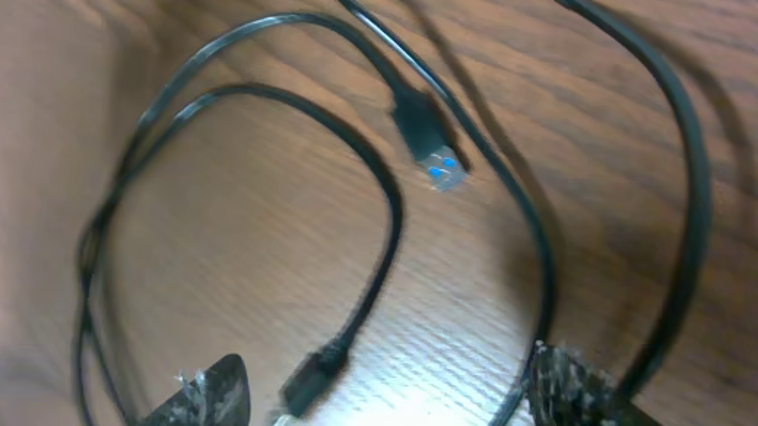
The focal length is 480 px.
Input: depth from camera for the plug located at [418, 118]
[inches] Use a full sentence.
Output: Looking through the camera, the plug located at [418, 118] is about 7.2 inches away.
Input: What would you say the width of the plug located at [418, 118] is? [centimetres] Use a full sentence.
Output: The plug located at [418, 118] has a width of 1.6 centimetres.
